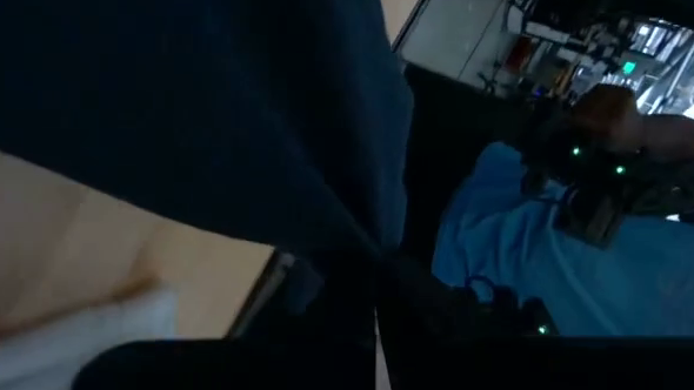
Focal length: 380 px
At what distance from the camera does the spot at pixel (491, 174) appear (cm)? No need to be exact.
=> 77 cm.
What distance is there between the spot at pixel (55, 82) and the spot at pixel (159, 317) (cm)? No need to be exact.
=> 15 cm.
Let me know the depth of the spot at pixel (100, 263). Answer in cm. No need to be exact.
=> 19 cm.
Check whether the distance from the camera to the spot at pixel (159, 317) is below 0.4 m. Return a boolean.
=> True
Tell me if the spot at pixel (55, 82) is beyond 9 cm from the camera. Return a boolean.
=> True
